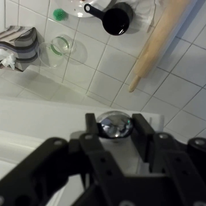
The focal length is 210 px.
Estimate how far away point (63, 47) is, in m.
0.760
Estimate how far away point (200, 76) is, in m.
0.654
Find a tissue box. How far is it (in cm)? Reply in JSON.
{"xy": [21, 43], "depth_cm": 71.3}
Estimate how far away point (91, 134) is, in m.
0.129
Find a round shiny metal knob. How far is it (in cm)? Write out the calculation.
Pixel: (115, 127)
Edges: (113, 110), (116, 138)
Span in pixels = √((116 − 113)² + (138 − 110)²) = 28 px
Actual span ≈ 2.4 cm
Depth = focal length × actual span ÷ span in pixels = 210 × 2.4 ÷ 28 = 18.0 cm
